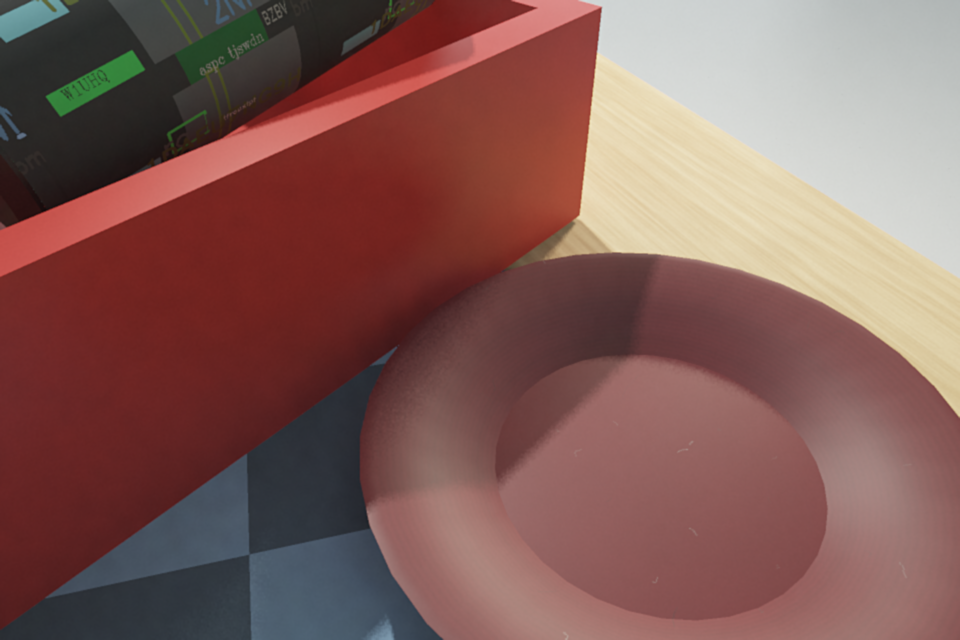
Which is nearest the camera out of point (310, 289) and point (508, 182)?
Point (310, 289)
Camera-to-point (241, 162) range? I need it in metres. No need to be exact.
0.15 metres
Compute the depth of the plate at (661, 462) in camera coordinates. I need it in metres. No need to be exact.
0.18 metres
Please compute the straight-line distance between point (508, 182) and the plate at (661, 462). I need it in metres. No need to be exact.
0.10 metres
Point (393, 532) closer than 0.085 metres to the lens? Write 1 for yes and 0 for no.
0
